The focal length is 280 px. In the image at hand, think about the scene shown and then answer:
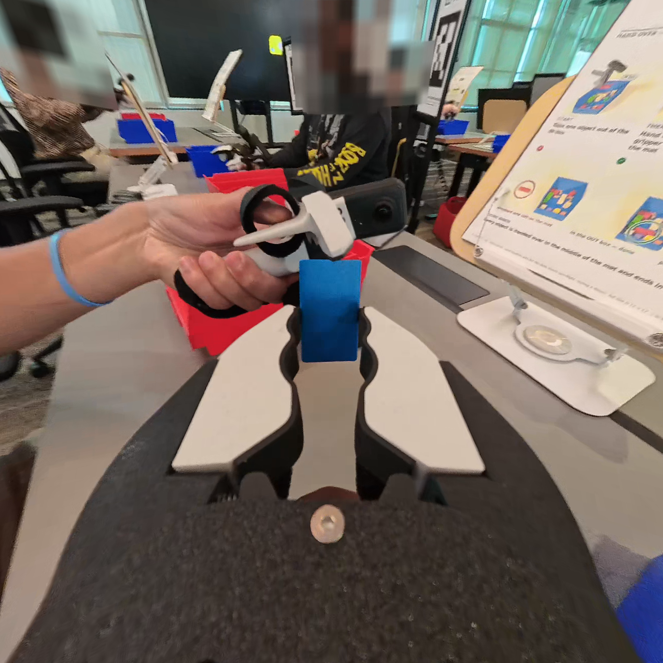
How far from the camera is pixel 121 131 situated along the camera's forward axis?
5.076ft

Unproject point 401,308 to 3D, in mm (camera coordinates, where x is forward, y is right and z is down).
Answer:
(497, 126, -40)

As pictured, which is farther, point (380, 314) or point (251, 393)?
point (380, 314)

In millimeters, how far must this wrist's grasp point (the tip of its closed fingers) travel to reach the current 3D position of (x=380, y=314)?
33

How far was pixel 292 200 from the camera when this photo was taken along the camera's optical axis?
0.17m

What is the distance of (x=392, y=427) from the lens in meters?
0.07

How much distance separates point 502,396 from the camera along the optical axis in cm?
35.4

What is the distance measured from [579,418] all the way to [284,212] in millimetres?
402

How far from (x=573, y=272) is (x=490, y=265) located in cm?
8.2

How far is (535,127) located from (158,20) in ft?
12.64

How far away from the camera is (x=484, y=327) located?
455mm

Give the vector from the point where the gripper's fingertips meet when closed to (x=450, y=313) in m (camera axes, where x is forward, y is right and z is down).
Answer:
(0.346, 0.210, -0.022)

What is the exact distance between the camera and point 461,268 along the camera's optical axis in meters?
0.62

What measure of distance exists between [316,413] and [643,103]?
1.537 ft

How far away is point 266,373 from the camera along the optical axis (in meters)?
0.09

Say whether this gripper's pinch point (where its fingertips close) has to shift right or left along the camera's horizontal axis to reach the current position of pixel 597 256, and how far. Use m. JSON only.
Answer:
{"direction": "right", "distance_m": 0.277}

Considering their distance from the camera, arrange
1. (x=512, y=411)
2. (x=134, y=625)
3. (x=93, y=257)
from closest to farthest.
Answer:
(x=134, y=625), (x=93, y=257), (x=512, y=411)

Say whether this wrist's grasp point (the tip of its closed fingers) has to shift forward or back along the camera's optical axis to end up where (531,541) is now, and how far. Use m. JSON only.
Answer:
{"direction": "back", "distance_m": 0.092}

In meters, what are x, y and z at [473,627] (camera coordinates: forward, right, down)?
(0.039, 0.020, 0.041)

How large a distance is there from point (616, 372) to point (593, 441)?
0.14 meters

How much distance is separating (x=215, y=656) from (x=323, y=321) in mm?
115

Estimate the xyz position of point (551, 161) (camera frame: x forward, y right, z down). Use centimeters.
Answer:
(33.3, 26.4, -20.4)

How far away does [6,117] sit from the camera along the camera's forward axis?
119.4 cm

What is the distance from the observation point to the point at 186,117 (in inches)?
152.92

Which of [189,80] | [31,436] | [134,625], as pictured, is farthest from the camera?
[189,80]

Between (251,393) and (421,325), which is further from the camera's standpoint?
(421,325)
